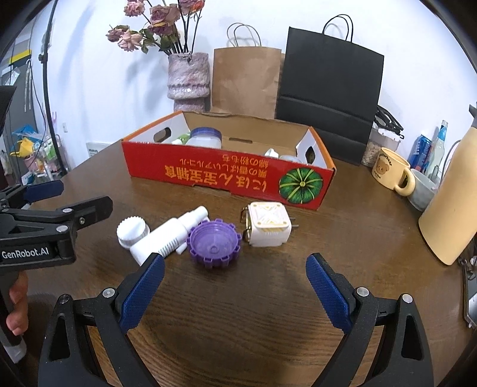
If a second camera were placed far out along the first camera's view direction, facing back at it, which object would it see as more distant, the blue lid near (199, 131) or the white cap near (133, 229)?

The white cap.

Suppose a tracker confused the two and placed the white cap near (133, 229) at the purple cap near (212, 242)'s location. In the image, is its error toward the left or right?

Right.

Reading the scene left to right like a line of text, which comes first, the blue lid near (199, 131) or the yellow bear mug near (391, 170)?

The blue lid.

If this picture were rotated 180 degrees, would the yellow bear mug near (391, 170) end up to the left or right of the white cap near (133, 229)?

Left.

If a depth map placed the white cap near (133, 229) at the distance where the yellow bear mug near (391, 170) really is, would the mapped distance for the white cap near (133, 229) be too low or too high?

Too high.

